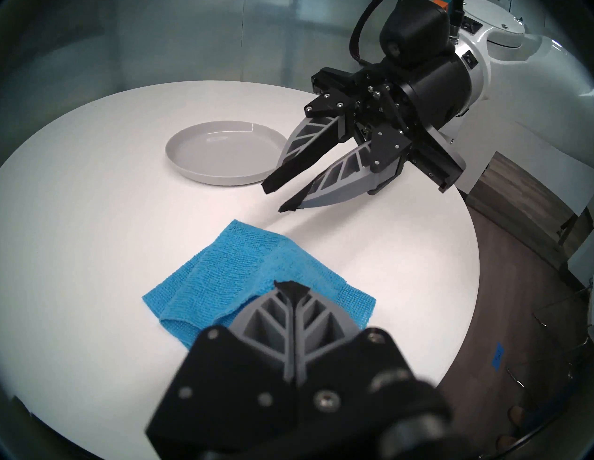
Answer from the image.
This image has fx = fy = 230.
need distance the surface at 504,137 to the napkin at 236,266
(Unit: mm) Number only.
1989
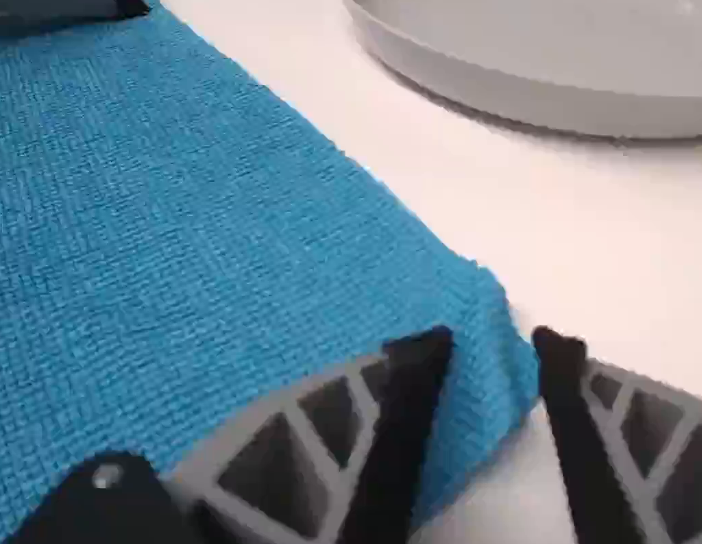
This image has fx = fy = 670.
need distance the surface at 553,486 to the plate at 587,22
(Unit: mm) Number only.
192
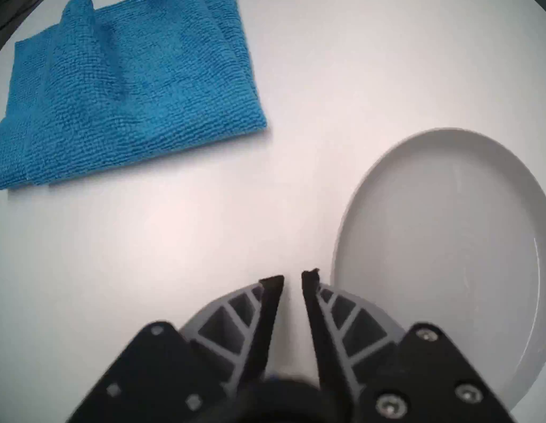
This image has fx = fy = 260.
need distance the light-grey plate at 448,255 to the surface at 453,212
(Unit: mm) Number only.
28
